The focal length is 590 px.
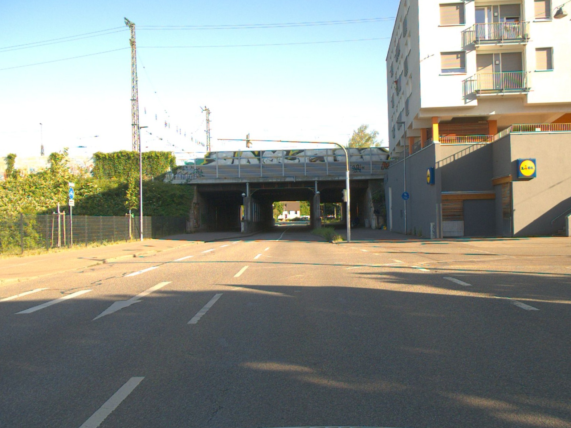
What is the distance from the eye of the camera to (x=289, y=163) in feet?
219

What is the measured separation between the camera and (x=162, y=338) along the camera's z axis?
25.4 feet

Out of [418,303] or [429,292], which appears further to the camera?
[429,292]

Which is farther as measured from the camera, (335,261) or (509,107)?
(509,107)

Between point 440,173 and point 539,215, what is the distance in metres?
6.31

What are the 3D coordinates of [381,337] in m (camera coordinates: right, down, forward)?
(1.22, 1.50, 7.43)

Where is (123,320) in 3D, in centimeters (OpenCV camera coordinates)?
(-250, 157, 920)

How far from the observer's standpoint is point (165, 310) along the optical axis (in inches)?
391

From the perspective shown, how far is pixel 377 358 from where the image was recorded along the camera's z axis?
6.38 meters

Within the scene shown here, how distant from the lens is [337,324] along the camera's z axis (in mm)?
8256

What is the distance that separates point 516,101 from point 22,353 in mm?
32997

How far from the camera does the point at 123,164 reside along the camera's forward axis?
67.4m

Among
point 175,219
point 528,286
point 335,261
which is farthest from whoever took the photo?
point 175,219

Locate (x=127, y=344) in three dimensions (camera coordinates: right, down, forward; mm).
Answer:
(-1964, 1551, 7383)

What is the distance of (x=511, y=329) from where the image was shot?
25.4 ft

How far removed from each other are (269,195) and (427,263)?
198 feet

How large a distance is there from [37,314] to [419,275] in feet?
28.0

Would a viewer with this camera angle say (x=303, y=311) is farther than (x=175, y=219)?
No

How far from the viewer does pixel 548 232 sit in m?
31.9

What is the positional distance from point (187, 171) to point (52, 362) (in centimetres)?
6149

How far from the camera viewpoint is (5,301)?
42.6ft

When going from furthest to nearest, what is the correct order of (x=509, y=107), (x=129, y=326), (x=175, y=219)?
(x=175, y=219), (x=509, y=107), (x=129, y=326)

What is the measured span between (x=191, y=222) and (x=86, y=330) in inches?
2212
